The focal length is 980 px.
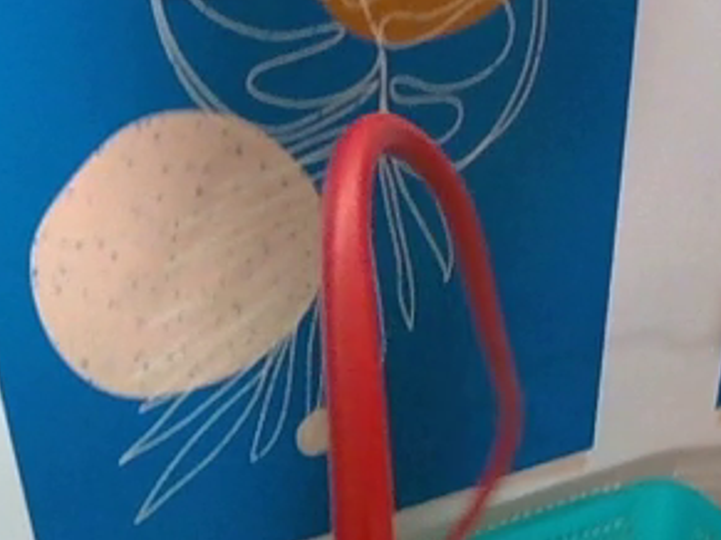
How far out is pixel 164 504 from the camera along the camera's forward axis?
0.607m

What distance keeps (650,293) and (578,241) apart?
0.091 meters

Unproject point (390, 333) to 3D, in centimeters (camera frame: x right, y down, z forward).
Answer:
(1.9, 4.1, 63.3)

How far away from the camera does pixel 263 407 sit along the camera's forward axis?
2.007 ft

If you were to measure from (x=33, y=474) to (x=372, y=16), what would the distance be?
1.068 ft

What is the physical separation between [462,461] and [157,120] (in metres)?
0.342

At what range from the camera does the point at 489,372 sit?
683 mm

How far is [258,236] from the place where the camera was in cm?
56.5

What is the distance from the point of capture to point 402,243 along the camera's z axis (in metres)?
0.610

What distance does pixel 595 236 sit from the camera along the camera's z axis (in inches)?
26.62

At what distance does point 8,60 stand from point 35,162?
2.05 inches

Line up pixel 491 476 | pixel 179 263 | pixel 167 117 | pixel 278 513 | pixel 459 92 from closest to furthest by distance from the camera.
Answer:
pixel 167 117 < pixel 179 263 < pixel 459 92 < pixel 278 513 < pixel 491 476

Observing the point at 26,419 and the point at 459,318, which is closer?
the point at 26,419

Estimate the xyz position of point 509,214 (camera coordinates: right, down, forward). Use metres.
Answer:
(0.096, -0.036, 0.637)

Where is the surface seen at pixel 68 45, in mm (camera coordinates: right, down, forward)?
(-143, -110, 481)

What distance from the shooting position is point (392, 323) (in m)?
0.630

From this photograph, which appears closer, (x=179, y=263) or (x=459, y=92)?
(x=179, y=263)

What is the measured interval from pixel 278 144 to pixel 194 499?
233 millimetres

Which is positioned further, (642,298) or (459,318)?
(642,298)

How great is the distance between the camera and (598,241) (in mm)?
678

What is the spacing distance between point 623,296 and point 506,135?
173mm

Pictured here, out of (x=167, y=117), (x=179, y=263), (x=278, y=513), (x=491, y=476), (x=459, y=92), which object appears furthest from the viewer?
(x=491, y=476)

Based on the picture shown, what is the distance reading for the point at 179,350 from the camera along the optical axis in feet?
1.871
